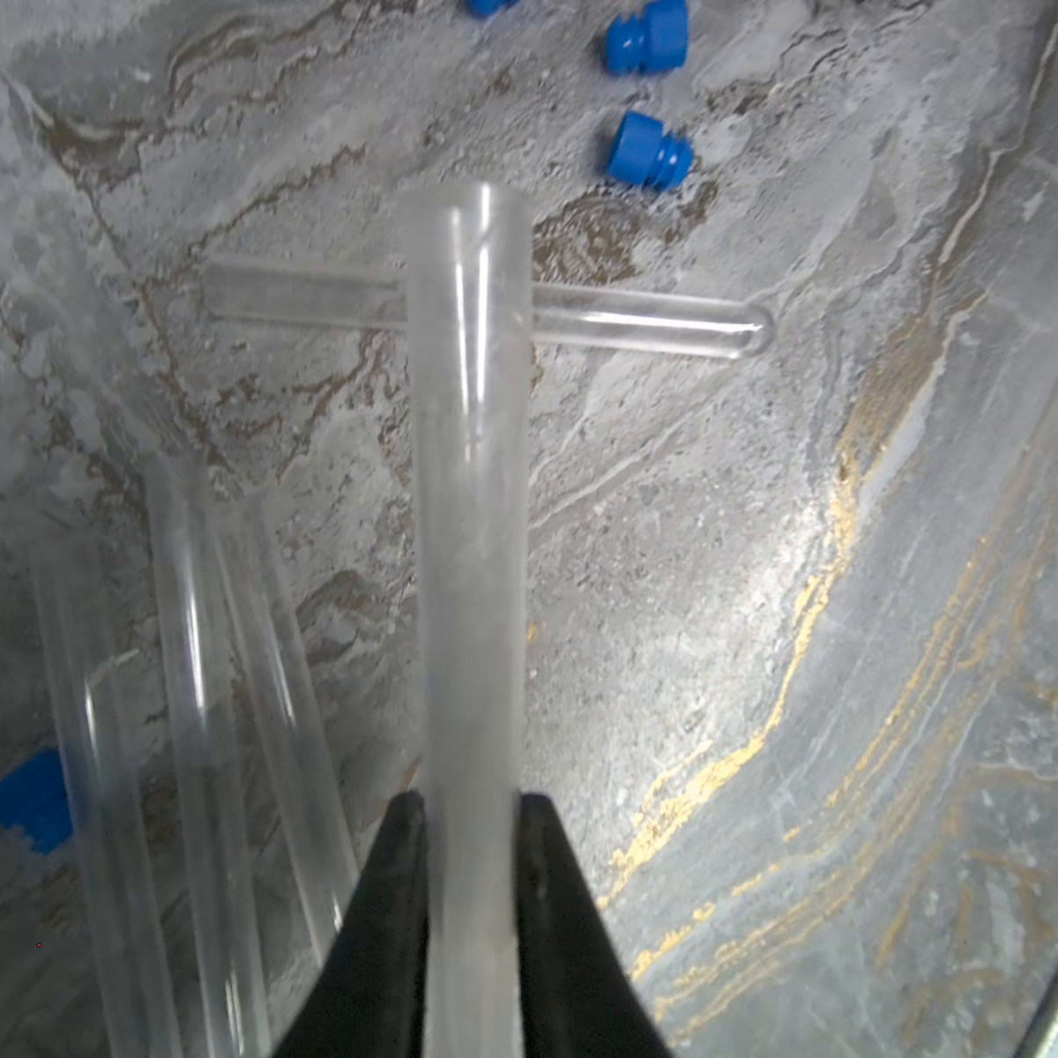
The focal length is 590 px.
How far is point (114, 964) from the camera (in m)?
0.152
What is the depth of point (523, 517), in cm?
16.0
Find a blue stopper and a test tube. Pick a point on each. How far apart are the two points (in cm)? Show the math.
Blue stopper: at (648, 156), depth ≈ 15.6 cm
Test tube: at (90, 689), depth ≈ 15.8 cm
Offset across the image ≈ 19.9 cm
Depth offset = 15.8 − 15.6 = 0.2 cm
Distance = √(offset across the image² + depth offset²) = √(19.9² + 0.2²) = 19.9 cm
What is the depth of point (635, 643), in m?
0.157
